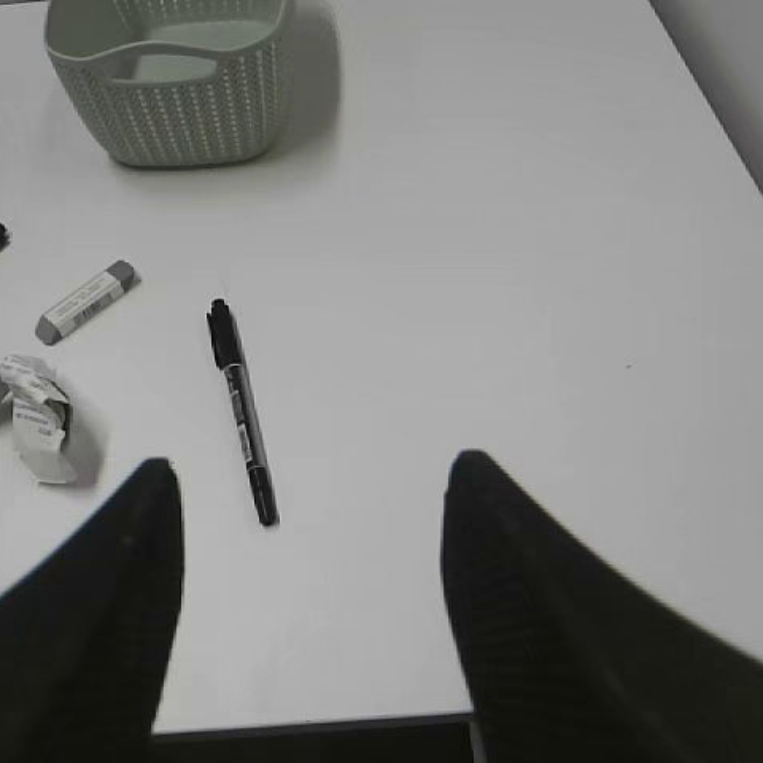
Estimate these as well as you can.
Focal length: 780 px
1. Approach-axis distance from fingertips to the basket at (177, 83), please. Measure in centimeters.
38.6cm
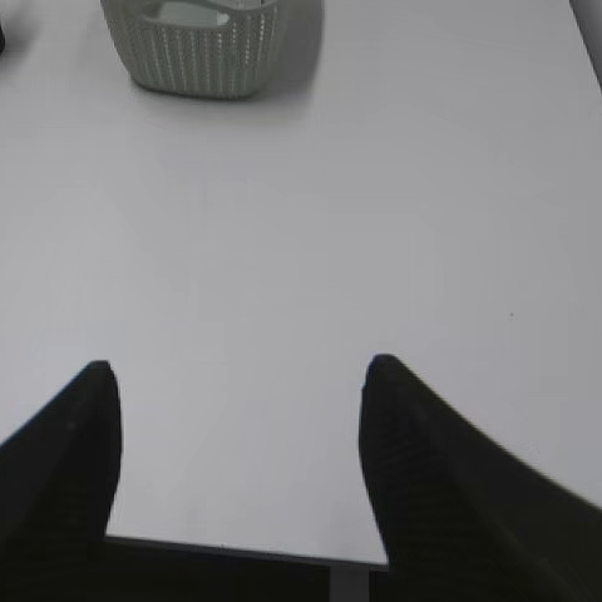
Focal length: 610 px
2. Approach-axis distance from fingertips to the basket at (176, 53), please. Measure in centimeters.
40.0cm
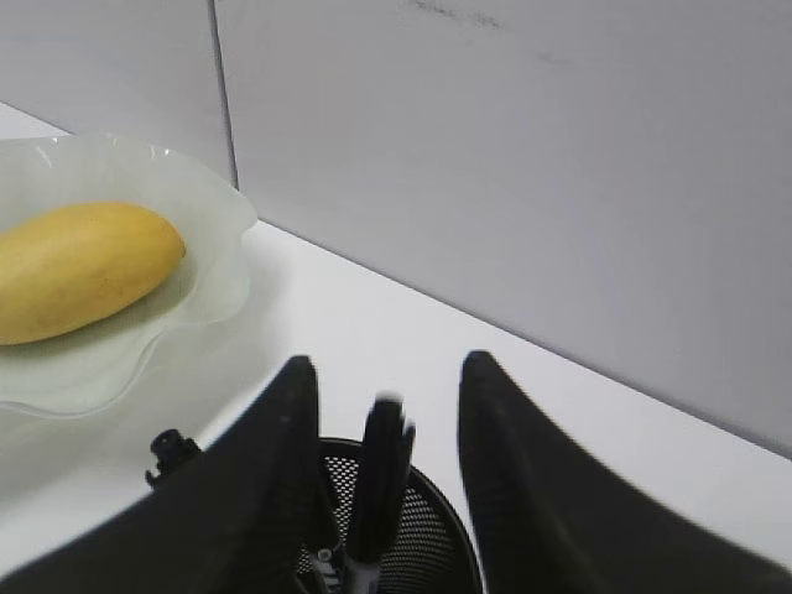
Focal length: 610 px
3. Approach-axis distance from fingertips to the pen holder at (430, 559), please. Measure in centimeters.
2.1cm
